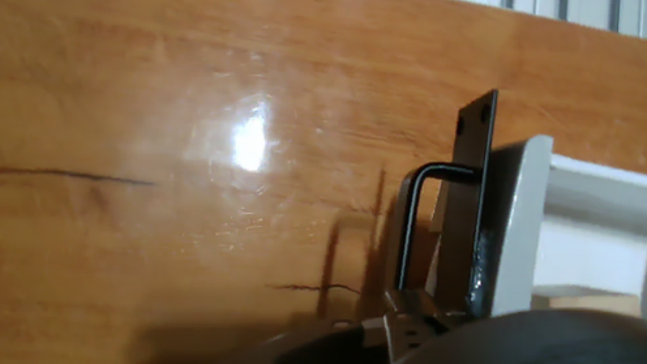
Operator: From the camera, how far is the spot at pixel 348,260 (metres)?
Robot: That's 0.412 metres.
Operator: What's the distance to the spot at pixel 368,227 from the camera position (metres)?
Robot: About 0.416 metres.
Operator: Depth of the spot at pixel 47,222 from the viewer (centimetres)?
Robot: Roughly 37.5 centimetres from the viewpoint.
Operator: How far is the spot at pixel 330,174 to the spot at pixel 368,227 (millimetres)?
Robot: Somewhere around 46 millimetres.
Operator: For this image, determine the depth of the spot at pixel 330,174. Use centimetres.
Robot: Roughly 41.3 centimetres.
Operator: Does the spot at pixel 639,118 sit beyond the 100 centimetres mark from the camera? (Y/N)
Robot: N.
